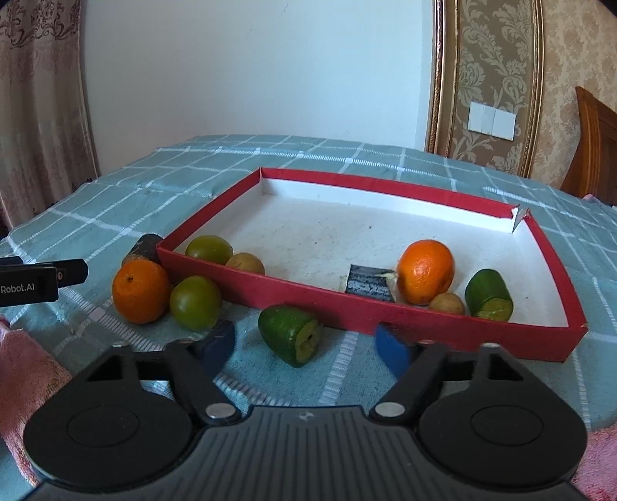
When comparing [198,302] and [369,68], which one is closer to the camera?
[198,302]

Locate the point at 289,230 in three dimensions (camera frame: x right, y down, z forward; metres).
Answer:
(-0.015, -0.024, 0.261)

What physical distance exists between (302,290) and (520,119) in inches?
35.55

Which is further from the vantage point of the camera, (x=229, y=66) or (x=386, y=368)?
(x=229, y=66)

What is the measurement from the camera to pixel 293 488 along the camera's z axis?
0.116ft

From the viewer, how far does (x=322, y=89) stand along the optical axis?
0.730 metres

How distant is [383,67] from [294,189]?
631 millimetres

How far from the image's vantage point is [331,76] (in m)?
0.705

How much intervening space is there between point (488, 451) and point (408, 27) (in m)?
0.925

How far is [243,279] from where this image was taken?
16.5 centimetres

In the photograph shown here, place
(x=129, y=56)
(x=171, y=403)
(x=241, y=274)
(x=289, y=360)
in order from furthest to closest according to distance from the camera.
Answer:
(x=129, y=56), (x=241, y=274), (x=289, y=360), (x=171, y=403)

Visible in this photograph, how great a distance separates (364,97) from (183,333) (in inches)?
31.49

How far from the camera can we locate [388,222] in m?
0.274

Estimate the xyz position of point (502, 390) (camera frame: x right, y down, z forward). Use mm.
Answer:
(50, 34, 54)

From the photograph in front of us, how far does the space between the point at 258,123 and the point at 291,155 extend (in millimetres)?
404

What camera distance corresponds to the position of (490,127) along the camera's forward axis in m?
0.646

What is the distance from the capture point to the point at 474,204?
0.266 m

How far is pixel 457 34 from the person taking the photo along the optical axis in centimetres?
51.1

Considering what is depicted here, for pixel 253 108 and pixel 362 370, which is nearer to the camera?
pixel 362 370

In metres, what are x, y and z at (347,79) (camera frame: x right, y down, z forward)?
(0.120, -0.505, 0.707)

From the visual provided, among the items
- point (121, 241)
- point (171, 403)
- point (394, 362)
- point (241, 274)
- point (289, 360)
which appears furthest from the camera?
point (121, 241)

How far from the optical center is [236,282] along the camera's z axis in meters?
0.168

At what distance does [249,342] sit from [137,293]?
7.5 centimetres
